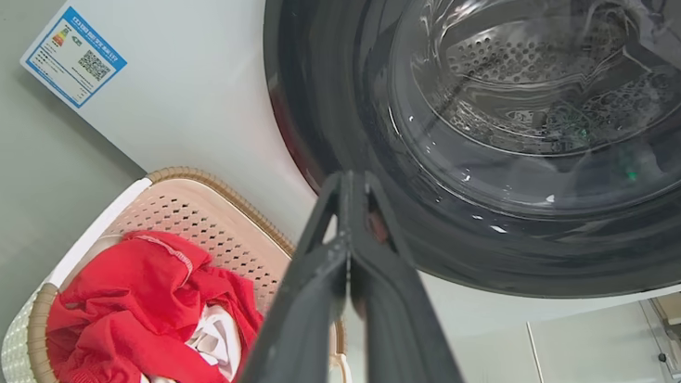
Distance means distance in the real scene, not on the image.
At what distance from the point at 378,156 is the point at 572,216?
8.45 inches

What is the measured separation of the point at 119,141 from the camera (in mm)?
519

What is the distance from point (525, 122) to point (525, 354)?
3.892 ft

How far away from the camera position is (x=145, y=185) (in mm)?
405

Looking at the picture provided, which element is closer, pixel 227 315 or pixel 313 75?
pixel 313 75

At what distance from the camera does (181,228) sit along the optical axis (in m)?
0.498

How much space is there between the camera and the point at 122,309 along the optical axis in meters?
0.426

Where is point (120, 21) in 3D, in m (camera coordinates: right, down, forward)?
(-0.205, -0.158, 0.412)

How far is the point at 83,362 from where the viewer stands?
1.257 ft

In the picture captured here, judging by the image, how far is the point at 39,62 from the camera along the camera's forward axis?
18.58 inches

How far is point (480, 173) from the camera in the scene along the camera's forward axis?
466 millimetres

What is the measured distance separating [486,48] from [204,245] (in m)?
0.358

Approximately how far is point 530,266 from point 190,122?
39.3 cm

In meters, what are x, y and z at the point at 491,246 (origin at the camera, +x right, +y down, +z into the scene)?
(0.163, 0.059, 0.489)

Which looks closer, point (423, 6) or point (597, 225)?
point (423, 6)

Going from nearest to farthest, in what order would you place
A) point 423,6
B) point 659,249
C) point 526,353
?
point 423,6 < point 659,249 < point 526,353

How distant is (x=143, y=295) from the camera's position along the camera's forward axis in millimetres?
444

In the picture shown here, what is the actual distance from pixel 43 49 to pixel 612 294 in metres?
0.649

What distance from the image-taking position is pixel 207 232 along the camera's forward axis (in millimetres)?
503

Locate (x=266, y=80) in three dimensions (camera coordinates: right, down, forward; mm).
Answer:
(-65, -98, 395)

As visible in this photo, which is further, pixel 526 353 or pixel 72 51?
pixel 526 353

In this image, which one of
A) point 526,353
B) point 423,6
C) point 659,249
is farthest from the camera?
point 526,353

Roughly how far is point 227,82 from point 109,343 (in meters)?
0.249
